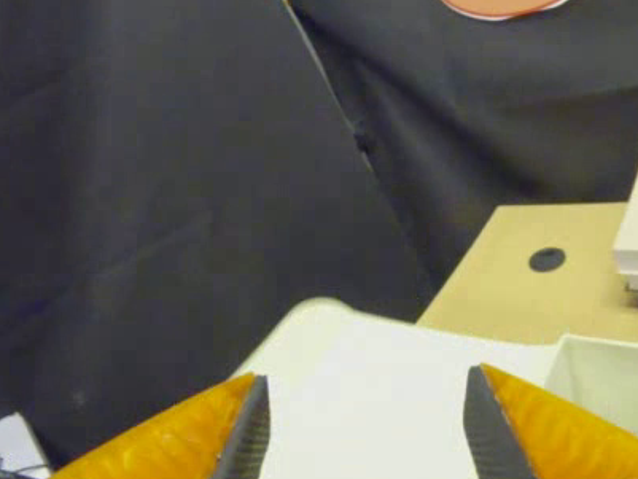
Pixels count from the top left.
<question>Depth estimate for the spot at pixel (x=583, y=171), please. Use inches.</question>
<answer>30 in</answer>
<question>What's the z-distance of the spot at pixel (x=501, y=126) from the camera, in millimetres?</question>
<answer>804 mm</answer>
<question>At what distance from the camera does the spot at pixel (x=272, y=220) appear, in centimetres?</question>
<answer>100 cm</answer>
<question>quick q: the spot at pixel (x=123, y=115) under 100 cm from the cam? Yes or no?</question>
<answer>yes</answer>
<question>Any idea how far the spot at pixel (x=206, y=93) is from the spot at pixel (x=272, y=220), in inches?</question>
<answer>12 in</answer>
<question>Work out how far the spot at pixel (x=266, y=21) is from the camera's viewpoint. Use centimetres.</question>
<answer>88 cm</answer>
